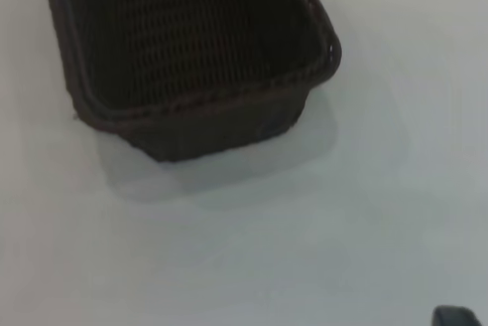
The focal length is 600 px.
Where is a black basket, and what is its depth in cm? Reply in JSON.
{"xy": [197, 116], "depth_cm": 40.9}
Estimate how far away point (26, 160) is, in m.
0.51
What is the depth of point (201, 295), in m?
0.46
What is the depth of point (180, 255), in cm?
47.4
